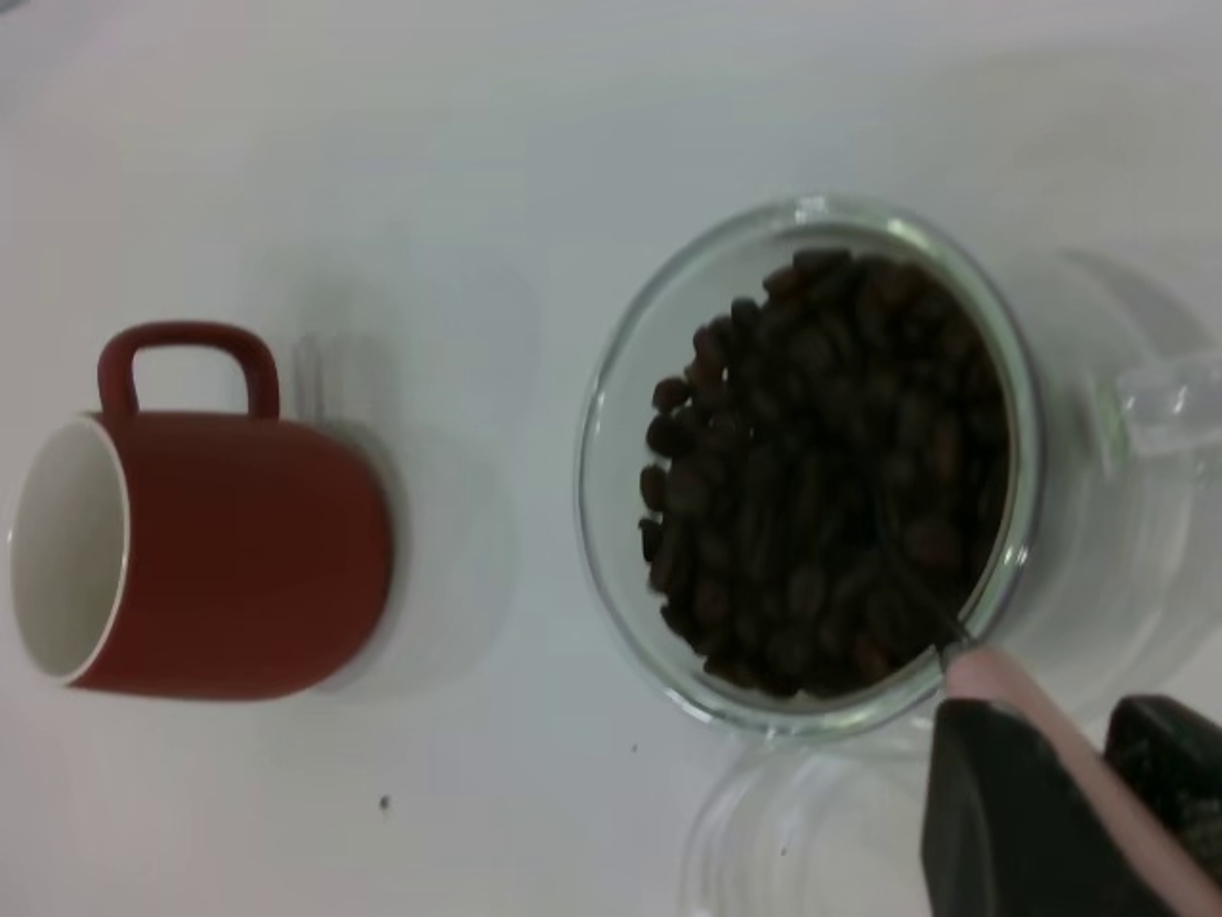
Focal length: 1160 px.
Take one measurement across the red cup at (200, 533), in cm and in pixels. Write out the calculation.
Real size ≈ 12.5 cm
Opposite edges: (200, 323), (200, 696)
Apparent size = 696 - 323 = 373 px
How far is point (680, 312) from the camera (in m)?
0.218
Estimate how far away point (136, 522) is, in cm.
31.0
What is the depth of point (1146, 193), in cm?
23.3
